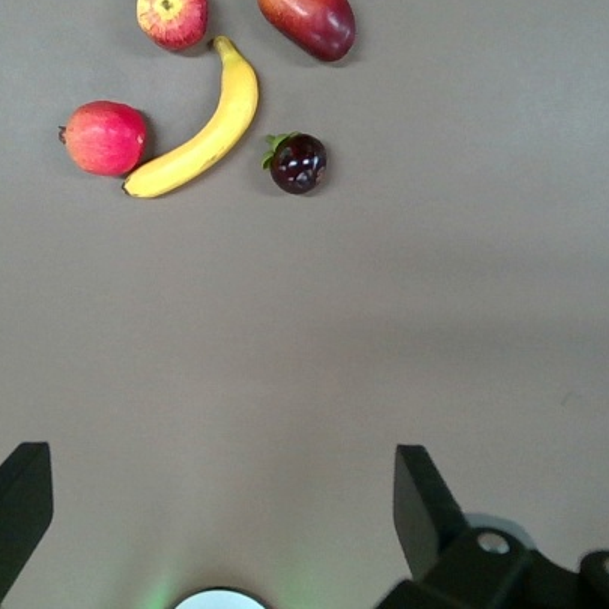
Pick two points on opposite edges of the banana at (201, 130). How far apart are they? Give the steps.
True span ≈ 16.6 cm
Edges: (160, 196), (245, 60)
Span in the image = √((245 - 160)² + (196 - 60)²) = 160 px
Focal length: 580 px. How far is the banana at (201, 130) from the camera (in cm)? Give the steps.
Depth = focal length × true span / span in the image = 580 × 16.6 / 160 = 60.2 cm
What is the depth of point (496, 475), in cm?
67.6
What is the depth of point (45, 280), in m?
0.66
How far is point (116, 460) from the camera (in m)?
0.69
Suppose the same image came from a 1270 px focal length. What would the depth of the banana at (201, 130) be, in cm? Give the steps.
Depth = focal length × true span / span in the image = 1270 × 16.6 / 160 = 131.8 cm
